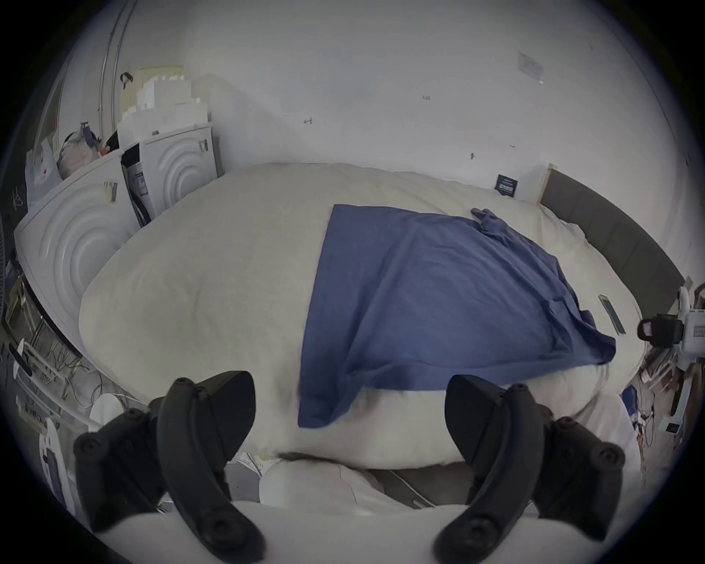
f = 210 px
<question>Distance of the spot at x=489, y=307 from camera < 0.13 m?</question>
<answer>no</answer>
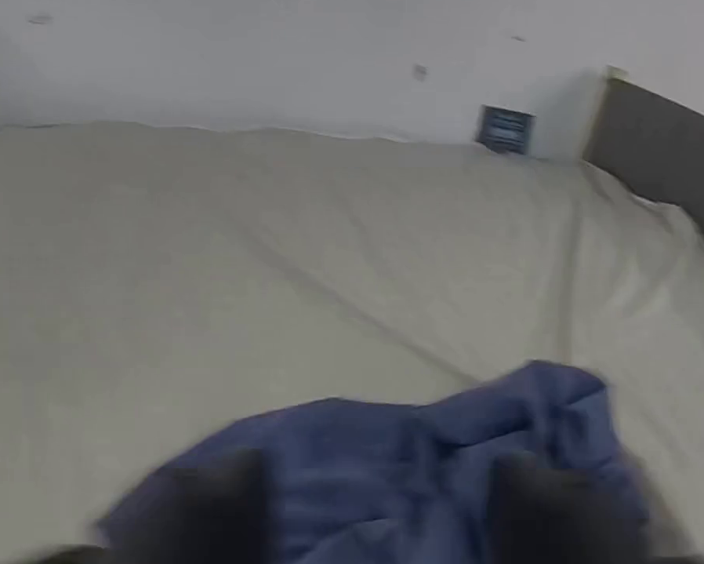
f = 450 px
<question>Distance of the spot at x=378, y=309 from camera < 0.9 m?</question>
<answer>yes</answer>
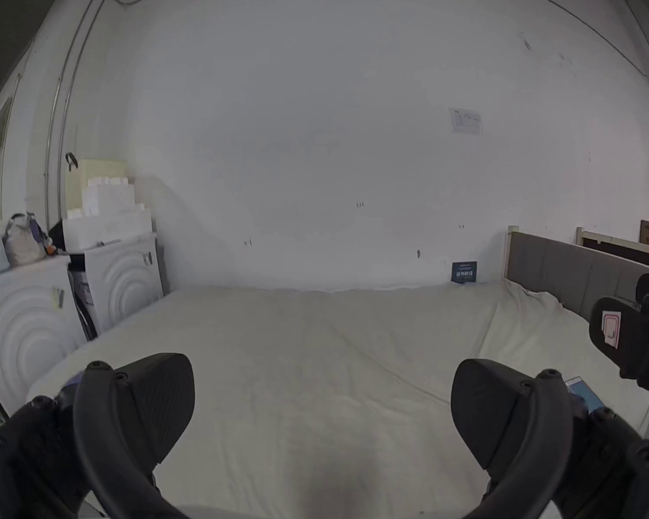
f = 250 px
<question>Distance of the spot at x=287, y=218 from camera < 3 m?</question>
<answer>yes</answer>
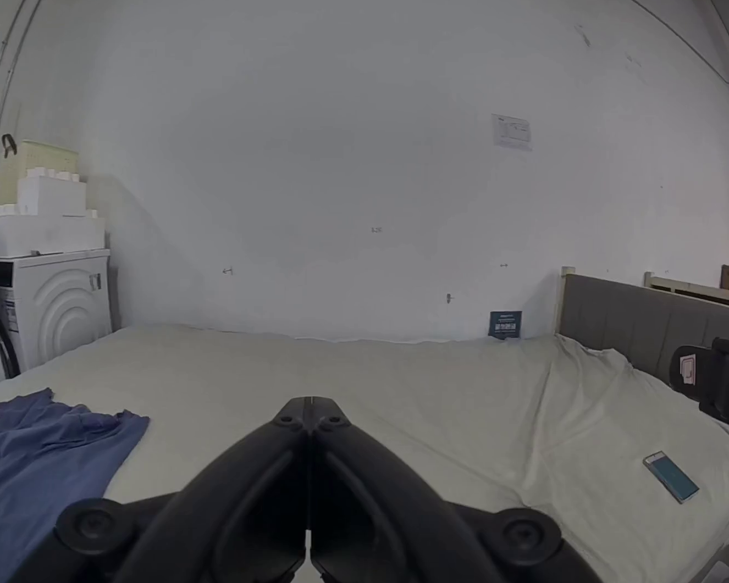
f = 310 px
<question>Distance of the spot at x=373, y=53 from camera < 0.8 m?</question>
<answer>no</answer>
